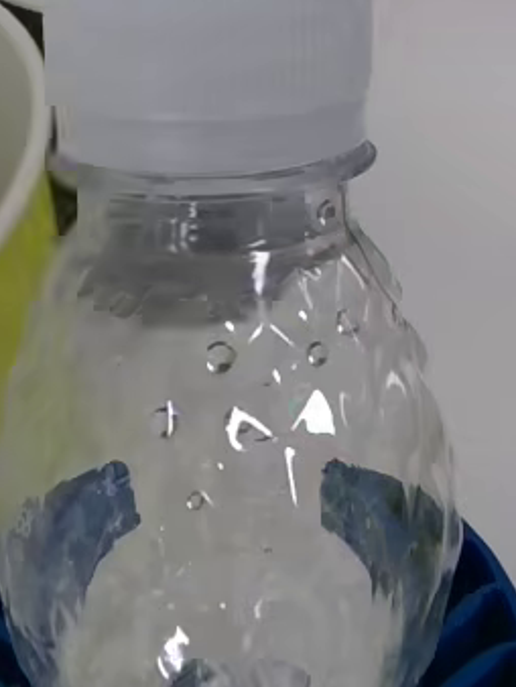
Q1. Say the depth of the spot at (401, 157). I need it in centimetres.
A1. Close to 55.3 cm.

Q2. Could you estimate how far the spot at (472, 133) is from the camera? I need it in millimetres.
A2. I'd estimate 567 mm.

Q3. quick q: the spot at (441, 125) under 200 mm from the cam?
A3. no

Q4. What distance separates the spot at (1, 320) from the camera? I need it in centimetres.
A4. That's 23.2 cm.

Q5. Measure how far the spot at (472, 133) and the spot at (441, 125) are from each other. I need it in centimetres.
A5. I get 2.2 cm.

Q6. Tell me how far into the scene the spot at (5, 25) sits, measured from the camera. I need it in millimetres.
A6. 273 mm from the camera.

